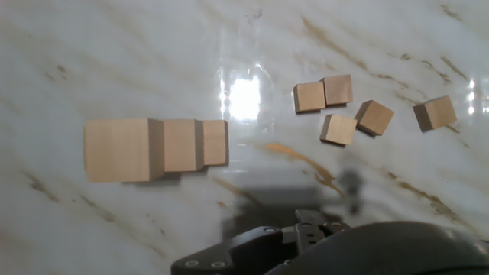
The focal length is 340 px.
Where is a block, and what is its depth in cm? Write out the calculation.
Position in the image: (123, 141)
Opposite edges: (83, 151), (163, 149)
Size in pixels = √((163 − 83)² + (151 − 149)²) = 80 px
Physical size ≈ 6.4 cm
Depth = focal length × physical size ÷ size in pixels = 340 × 6.4 ÷ 80 = 27.2 cm
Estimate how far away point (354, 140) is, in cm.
41.6
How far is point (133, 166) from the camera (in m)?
0.269
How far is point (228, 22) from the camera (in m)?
0.414
